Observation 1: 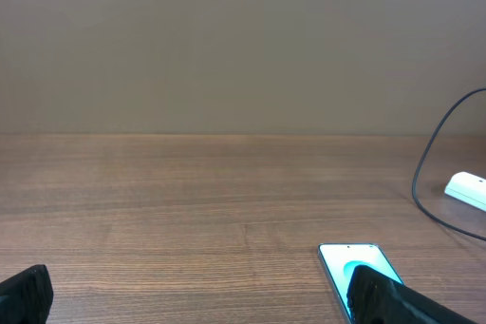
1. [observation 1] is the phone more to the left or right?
right
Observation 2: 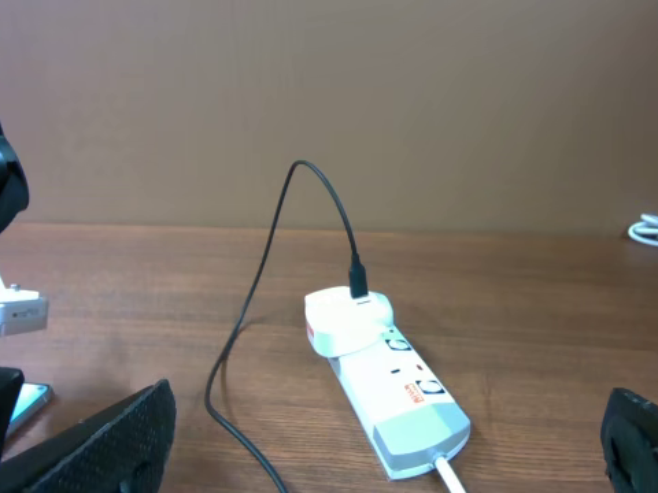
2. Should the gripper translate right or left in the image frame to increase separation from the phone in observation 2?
right
